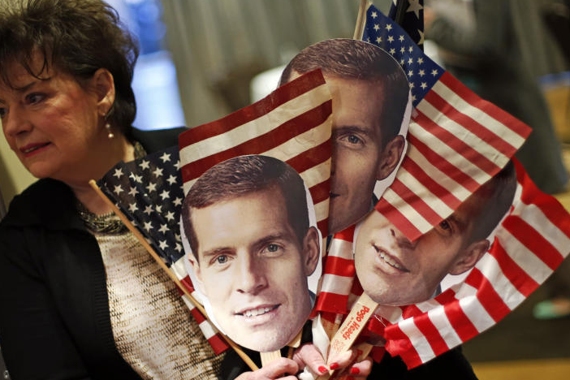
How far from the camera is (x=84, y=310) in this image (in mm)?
1132

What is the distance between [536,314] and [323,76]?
6.82 feet

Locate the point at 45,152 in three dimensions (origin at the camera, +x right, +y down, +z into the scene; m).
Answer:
(-0.43, -0.07, 1.12)

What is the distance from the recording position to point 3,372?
1.17 metres

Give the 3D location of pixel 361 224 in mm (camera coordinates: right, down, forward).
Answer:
(127, 57, 1038)

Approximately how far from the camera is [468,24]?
2.27 m

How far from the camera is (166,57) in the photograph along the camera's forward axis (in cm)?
610

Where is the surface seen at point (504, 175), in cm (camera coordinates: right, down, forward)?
(34, -2, 98)

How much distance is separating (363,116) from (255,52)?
5151mm

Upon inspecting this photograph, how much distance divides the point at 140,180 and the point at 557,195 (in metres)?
3.05

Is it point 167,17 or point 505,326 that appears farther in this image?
point 167,17

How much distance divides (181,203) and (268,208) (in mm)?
175

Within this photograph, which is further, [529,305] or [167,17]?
[167,17]

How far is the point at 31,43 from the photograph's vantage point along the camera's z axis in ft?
3.71

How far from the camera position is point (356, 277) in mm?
1045

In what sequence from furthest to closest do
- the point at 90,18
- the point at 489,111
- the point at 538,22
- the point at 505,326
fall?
the point at 538,22
the point at 505,326
the point at 90,18
the point at 489,111

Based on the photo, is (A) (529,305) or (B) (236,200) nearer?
(B) (236,200)

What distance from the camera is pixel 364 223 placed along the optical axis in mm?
1036

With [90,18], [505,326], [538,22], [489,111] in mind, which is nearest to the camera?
[489,111]

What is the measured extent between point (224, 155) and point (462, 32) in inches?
60.1

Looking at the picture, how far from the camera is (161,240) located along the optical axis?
1092mm

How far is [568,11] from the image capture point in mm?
1675

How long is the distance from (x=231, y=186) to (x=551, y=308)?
6.86ft
